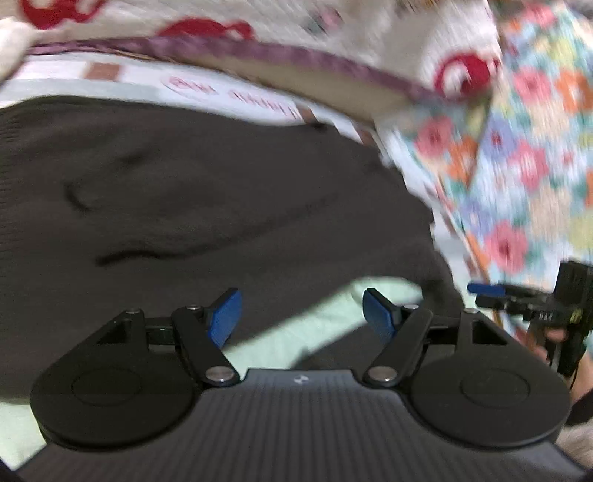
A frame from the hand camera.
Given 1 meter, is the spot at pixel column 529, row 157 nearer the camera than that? yep
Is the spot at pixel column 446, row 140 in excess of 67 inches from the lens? nope
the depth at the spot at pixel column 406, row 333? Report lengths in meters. 0.079 meters
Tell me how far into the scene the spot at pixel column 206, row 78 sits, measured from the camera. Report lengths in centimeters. 43.4 centimeters
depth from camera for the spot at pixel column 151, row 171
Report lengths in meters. 0.256 meters
